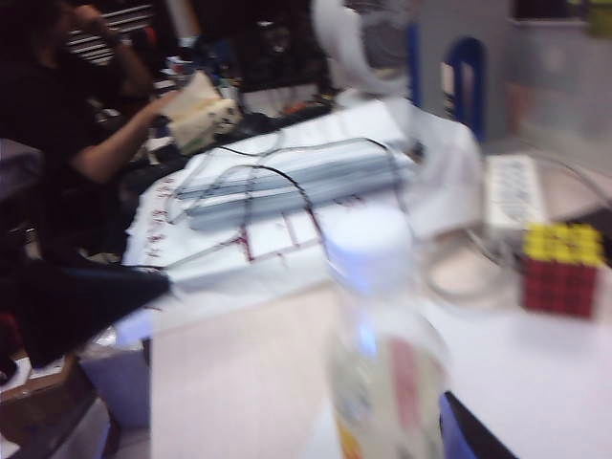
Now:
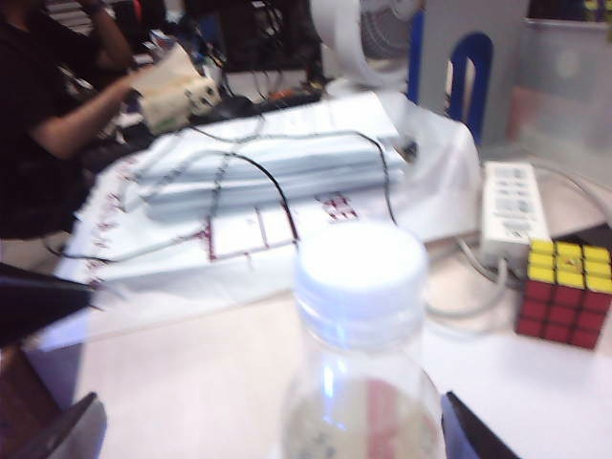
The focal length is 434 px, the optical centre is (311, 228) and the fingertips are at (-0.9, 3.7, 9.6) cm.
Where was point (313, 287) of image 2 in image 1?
[342, 254]
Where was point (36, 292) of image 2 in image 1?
[126, 282]
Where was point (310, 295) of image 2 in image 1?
[340, 261]
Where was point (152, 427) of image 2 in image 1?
[218, 402]
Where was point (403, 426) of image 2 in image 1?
[415, 359]
